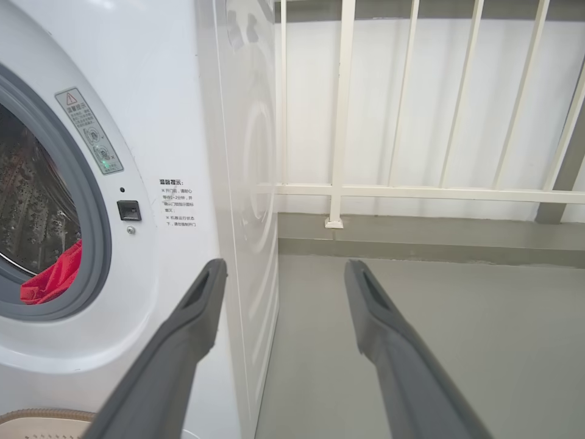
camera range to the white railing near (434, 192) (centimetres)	101.5
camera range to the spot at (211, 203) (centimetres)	26.0
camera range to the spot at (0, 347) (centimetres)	38.4
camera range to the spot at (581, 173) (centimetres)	109.1
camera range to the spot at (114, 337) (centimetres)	35.7
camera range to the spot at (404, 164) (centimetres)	109.8
